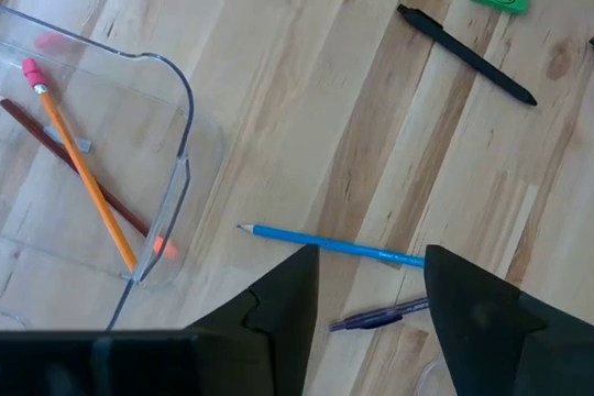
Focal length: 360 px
Suppose the lens faces south horizontally: is the dark red stick at (45, 139) more to the east or west of the image centre?
[A] east
[B] west
A
Which would be the incorrect pick if the instruction was 'take the one on the left in this view', the dark red stick at (45, 139) or the long thin blue pencil at (330, 242)?
[A] the dark red stick
[B] the long thin blue pencil
B
